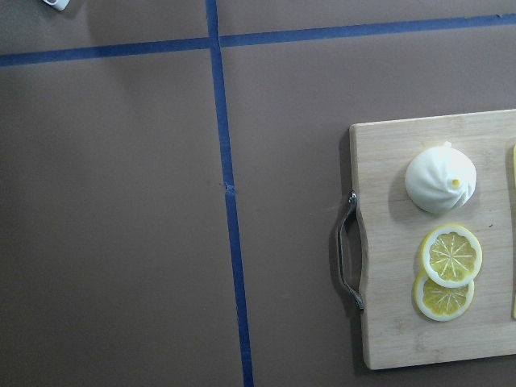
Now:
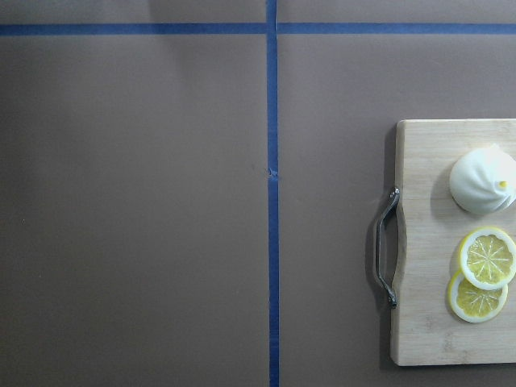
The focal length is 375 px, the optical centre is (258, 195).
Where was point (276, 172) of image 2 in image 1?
[232, 186]
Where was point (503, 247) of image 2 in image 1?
[465, 243]
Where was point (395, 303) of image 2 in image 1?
[362, 308]
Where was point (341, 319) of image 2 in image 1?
[311, 327]
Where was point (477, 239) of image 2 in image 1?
[438, 237]
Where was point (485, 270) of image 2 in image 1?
[449, 268]
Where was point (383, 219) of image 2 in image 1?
[343, 225]
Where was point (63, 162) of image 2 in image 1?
[17, 193]
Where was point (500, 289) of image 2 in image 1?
[466, 285]
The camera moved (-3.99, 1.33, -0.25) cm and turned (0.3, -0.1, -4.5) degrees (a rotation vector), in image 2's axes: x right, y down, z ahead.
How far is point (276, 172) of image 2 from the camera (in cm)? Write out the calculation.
Match in image 1: (232, 186)
Lens distortion: small
Corrected for the turn = (232, 186) rotated by (-0.3, 0.1, 4.5) degrees = (233, 186)
Disparity in x = 233 - 276 = -43 px
Pixels from centre = 233 - 258 = -25 px
Depth = (focal length · move right - pixels from centre · move ahead) / disparity = (375 · (-3.99) - (-25) · (-0.25)) / (-43) = (-1496.25 - 6.25) / (-43) = -1502.5 / (-43) = 34.9 cm
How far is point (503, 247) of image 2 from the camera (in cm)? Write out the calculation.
Match in image 1: (465, 243)
Lens distortion: small
Corrected for the turn = (465, 243) rotated by (-0.3, 0.1, 4.5) degrees = (462, 261)
Disparity in x = 462 - 503 = -41 px
Pixels from centre = 462 - 258 = 204 px
Depth = (focal length · move right - pixels from centre · move ahead) / disparity = (375 · (-3.99) - 204 · (-0.25)) / (-41) = (-1496.25 - (-51)) / (-41) = -1445.25 / (-41) = 35.2 cm
